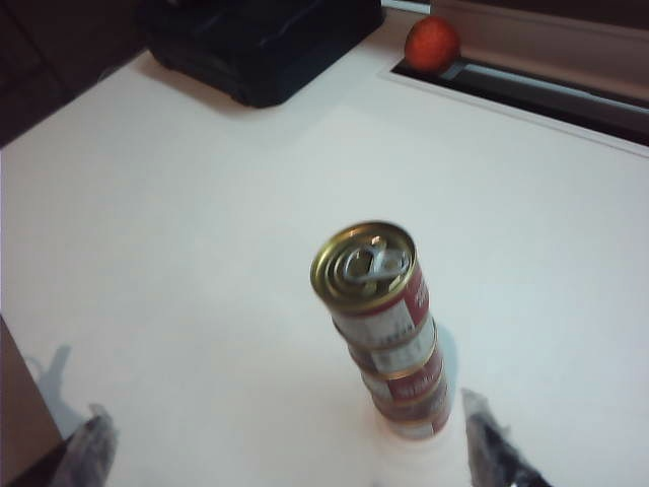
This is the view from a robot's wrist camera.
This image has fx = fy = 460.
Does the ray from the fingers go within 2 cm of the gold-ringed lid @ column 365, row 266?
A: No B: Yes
A

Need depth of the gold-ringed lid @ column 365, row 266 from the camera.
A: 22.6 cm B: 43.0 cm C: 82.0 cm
A

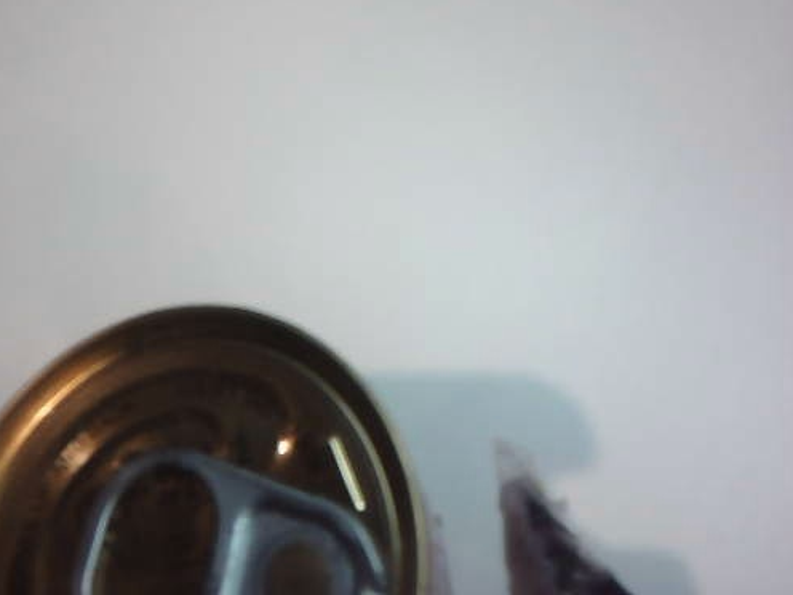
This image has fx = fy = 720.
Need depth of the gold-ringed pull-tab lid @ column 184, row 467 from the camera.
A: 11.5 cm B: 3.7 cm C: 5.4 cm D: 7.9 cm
D

